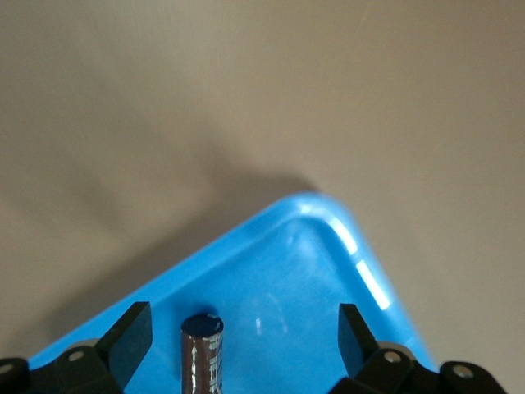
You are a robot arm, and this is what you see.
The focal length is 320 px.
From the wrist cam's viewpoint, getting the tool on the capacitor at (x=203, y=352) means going down.
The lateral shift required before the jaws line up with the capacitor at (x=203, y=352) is 0.031 m left.
